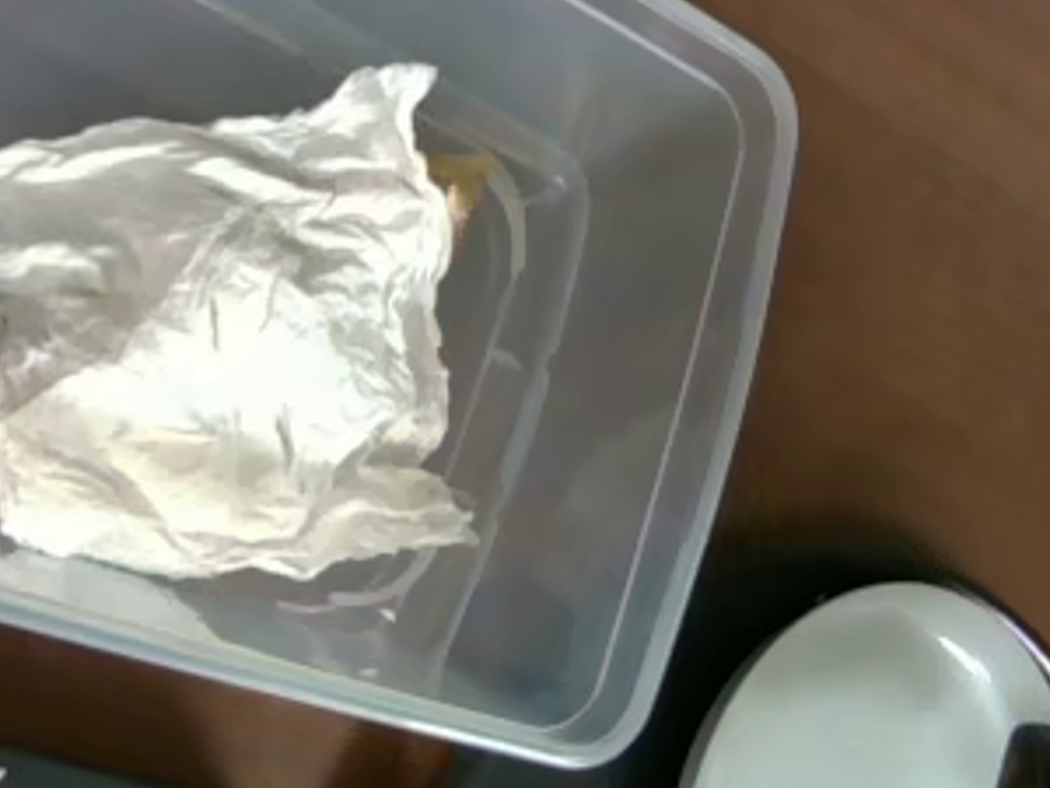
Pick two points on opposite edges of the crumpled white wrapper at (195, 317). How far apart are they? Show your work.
Physical span ≈ 12.2 cm
Opposite edges: (159, 119), (241, 567)
Span in pixels = √((241 - 159)² + (567 - 119)²) = 455 px
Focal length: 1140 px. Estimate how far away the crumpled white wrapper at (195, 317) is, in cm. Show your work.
Distance = focal length × physical span / span in pixels = 1140 × 12.2 / 455 = 30.6 cm
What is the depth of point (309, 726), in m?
0.343
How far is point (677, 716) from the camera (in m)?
0.392
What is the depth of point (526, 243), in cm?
38.0
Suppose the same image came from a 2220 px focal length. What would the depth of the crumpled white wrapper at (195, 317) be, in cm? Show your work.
Distance = focal length × physical span / span in pixels = 2220 × 12.2 / 455 = 59.5 cm
